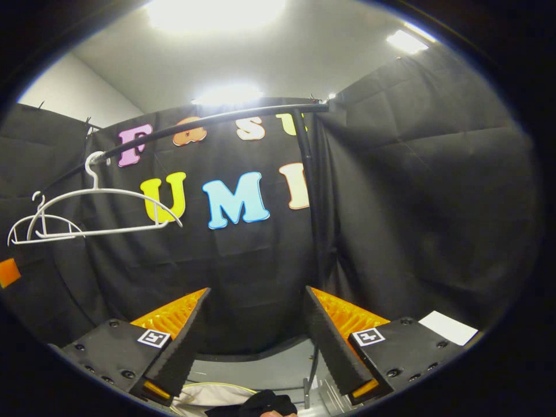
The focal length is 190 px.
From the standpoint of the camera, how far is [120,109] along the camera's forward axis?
1.520m

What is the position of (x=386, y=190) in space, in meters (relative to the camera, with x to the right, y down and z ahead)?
(0.492, -0.094, 0.732)

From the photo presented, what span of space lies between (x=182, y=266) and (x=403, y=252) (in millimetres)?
1099

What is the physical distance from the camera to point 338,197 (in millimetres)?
976

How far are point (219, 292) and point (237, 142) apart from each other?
98.0 cm

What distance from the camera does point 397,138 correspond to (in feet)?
2.043

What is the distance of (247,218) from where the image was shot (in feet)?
3.173

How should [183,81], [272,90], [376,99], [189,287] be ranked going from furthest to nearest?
[272,90] > [183,81] > [189,287] > [376,99]

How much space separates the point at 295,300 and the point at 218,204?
771mm

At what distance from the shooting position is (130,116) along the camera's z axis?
1797mm

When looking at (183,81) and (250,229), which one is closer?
(250,229)

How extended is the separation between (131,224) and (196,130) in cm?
77.0

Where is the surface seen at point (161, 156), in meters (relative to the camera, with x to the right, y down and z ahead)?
(-0.707, -0.376, 0.936)

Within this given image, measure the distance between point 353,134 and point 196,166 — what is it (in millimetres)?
886

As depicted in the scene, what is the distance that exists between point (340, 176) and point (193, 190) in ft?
2.658

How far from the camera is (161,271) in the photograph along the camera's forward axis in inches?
32.59

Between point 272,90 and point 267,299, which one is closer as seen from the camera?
point 267,299

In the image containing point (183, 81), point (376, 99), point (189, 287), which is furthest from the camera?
point (183, 81)

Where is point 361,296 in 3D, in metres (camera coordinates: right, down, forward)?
(0.460, 0.527, 0.821)

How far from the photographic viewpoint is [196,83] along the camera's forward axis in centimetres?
185.5

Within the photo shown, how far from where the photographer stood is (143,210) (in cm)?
86.6

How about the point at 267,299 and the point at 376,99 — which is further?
the point at 267,299

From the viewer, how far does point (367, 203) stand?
826mm
